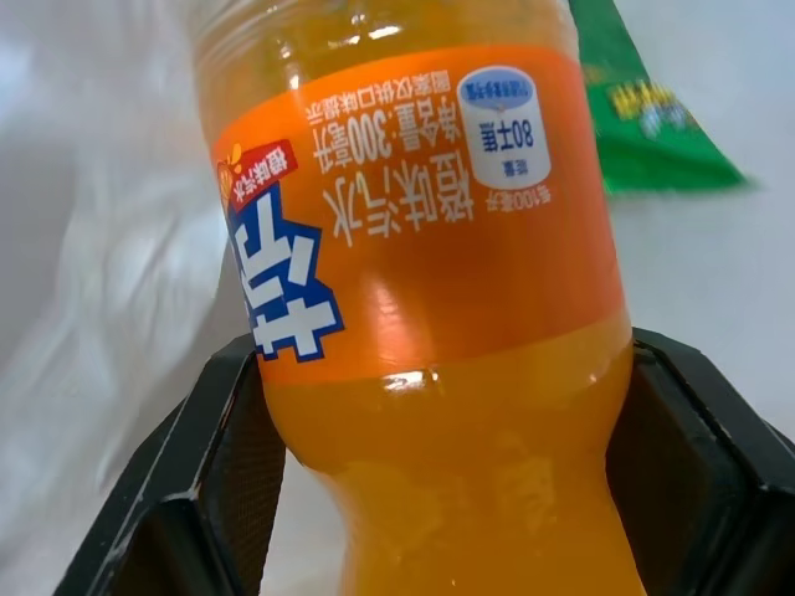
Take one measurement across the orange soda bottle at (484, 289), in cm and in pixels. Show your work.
Actual size ≈ 5.4 cm
Edges: (254, 333), (618, 265)
Size in the image = √((618 - 254)² + (333 - 265)²) = 370 px
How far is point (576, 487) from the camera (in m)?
0.069
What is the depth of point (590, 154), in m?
0.069
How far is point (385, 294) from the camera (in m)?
0.061
